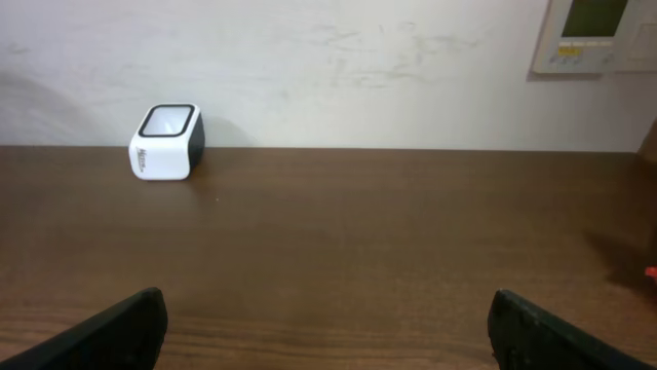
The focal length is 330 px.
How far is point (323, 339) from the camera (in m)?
0.28
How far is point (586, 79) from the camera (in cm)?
56.4
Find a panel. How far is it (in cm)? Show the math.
Location: (589, 30)
Edge pixels: (567, 18), (620, 18)
Apparent size = 620 − 567 = 53 px
Physical size ≈ 8.1 cm
Distance = focal length × physical size / apparent size = 330 × 8.1 / 53 = 50.4 cm
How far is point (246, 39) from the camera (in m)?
0.56
